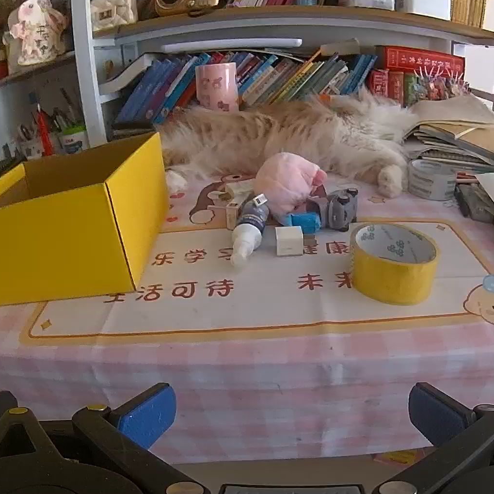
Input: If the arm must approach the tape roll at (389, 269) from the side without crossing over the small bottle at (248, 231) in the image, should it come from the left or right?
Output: right
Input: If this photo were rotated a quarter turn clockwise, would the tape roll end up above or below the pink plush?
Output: below
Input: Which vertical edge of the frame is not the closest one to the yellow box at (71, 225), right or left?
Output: right
